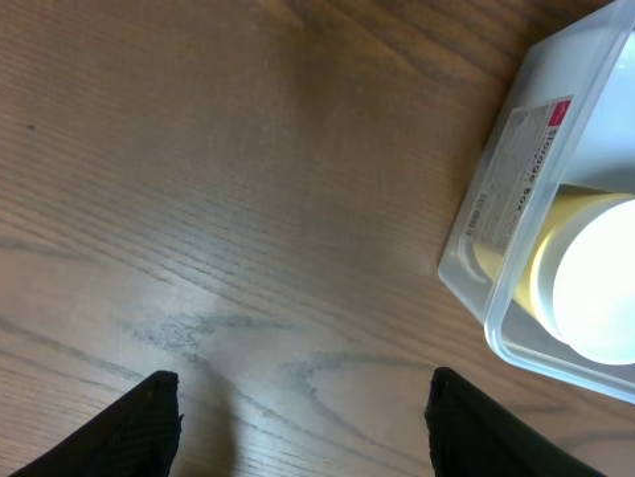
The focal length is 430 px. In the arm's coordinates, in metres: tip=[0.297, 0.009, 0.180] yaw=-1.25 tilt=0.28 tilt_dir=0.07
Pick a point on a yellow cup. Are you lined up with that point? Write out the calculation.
Yellow cup: pixel (629, 277)
Going straight down, the gripper lands at: (272, 236)
Gap right in the image ≈ 0.158 m
Gap up in the image ≈ 0.001 m
Image right, in the arm's axes = (cos(yaw), sin(yaw)) = (cos(-1.25), sin(-1.25)) = (0.315, -0.949)
Image up, in the arm's axes = (-sin(yaw), cos(yaw)) = (0.949, 0.315)
Move = gap right · image right + gap up · image up = 0.158 · (0.315, -0.949) + 0.001 · (0.949, 0.315) = (0.051, -0.150) m
New position = tip + move = (0.297, 0.009) + (0.051, -0.150) = (0.348, -0.141) m
Length of the move = √(0.051² + (-0.150)²) = 0.158 m
Lined up (within 0.02 m)? 0.158 ≥ 0.02, so no
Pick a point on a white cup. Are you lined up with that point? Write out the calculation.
White cup: pixel (609, 107)
Going straight down, the gripper lands at: (272, 236)
Gap right in the image ≈ 0.164 m
Gap up in the image ≈ 0.077 m
Image right, in the arm's axes = (cos(yaw), sin(yaw)) = (cos(-1.25), sin(-1.25)) = (0.315, -0.949)
Image up, in the arm's axes = (-sin(yaw), cos(yaw)) = (0.949, 0.315)
Move = gap right · image right + gap up · image up = 0.164 · (0.315, -0.949) + 0.077 · (0.949, 0.315) = (0.125, -0.131) m
New position = tip + move = (0.297, 0.009) + (0.125, -0.131) = (0.422, -0.122) m
Length of the move = √(0.125² + (-0.131)²) = 0.181 m
Lined up (within 0.02 m)? 0.181 ≥ 0.02, so no
